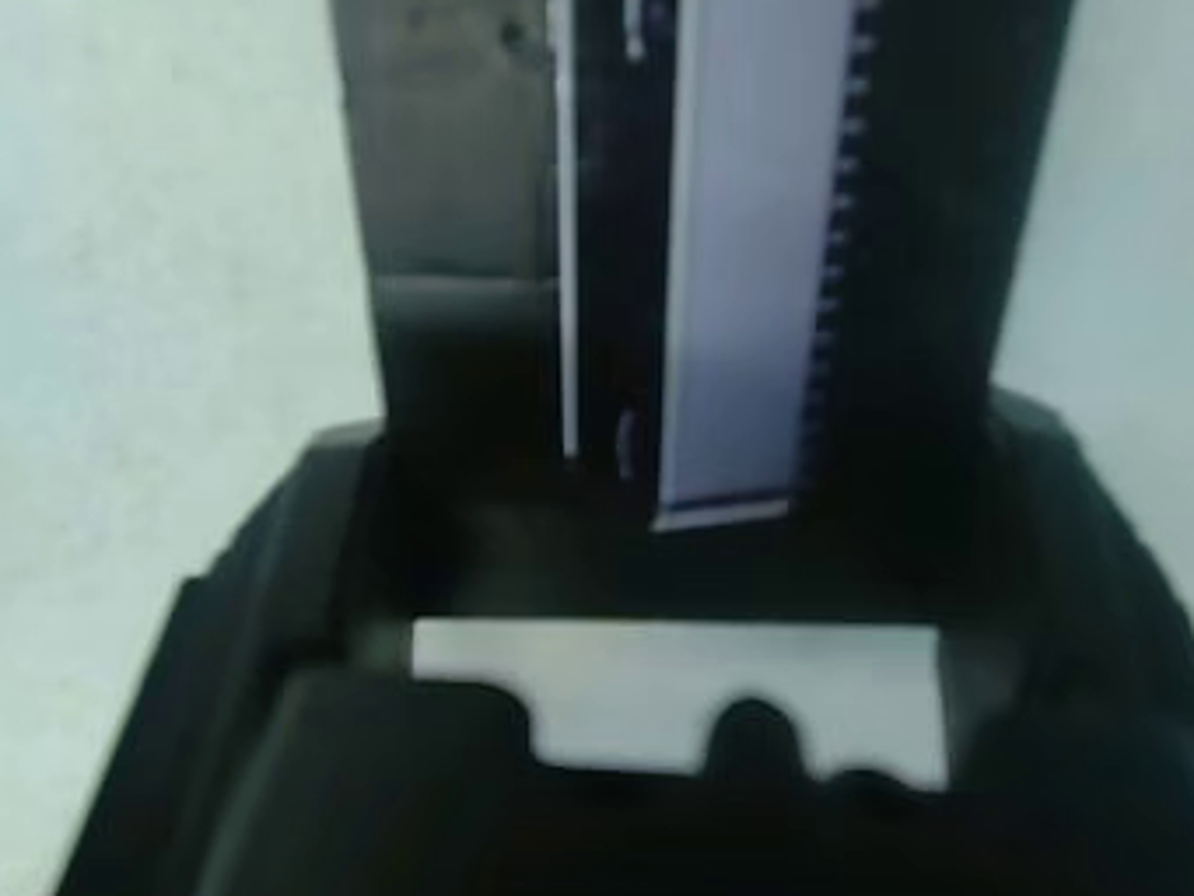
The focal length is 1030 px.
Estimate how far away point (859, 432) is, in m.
0.10
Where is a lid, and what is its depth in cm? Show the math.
Position in the image: (712, 47)
Edge pixels: (344, 92), (1052, 92)
Apparent size = 1052 - 344 = 708 px
True size ≈ 5.5 cm
Depth = focal length · true size / apparent size = 1030 · 5.5 / 708 = 8.0 cm
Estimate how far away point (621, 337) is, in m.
0.09
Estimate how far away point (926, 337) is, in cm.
9.2
